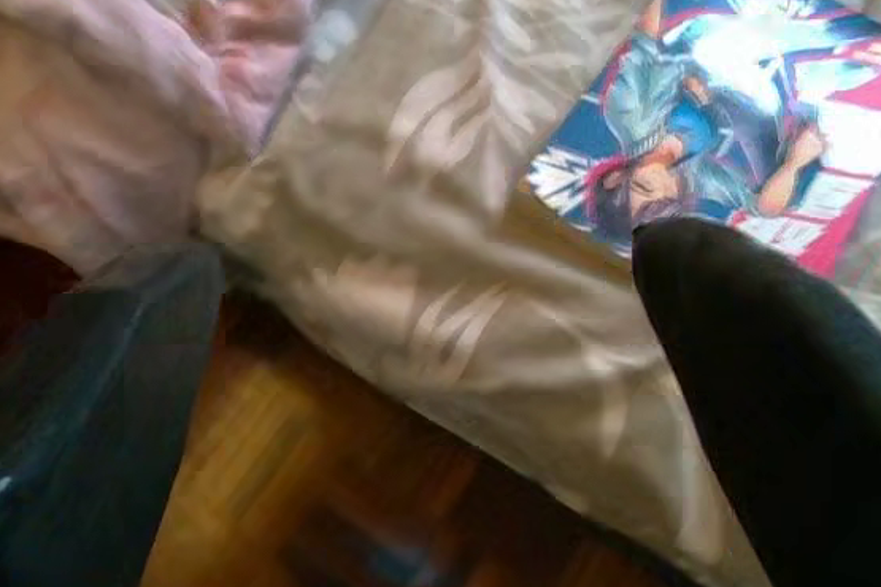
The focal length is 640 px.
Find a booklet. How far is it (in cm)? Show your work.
Location: (746, 107)
Endpoints: (613, 59), (866, 200)
Apparent size = √((866 - 613)² + (200 - 59)²) = 290 px
True size ≈ 13.2 cm
Distance = focal length · true size / apparent size = 640 · 13.2 / 290 = 29.1 cm
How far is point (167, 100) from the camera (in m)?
0.311
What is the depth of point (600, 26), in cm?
32.3
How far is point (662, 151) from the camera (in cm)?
29.3
